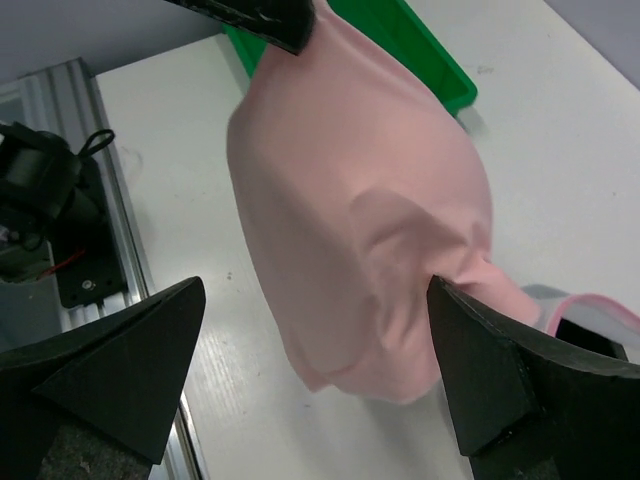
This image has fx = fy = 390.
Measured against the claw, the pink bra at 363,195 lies right.
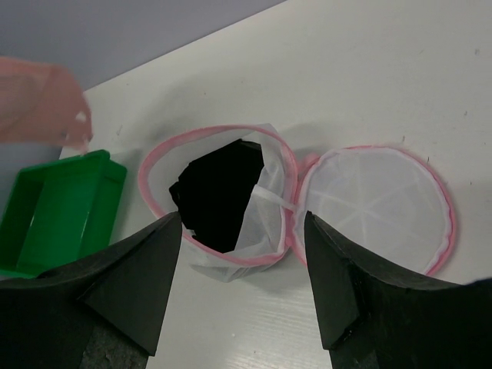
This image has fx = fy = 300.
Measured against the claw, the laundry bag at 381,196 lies right.
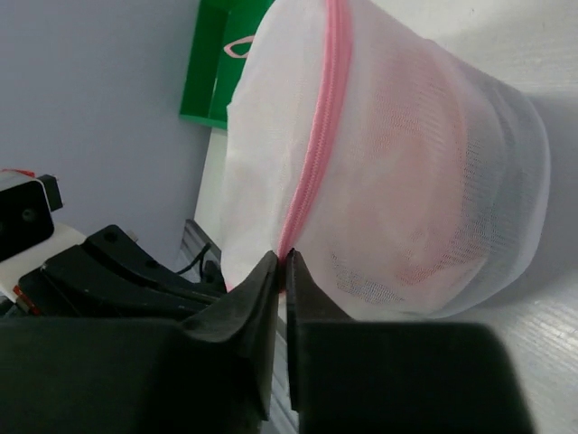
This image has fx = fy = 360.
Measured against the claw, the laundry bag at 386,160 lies right.
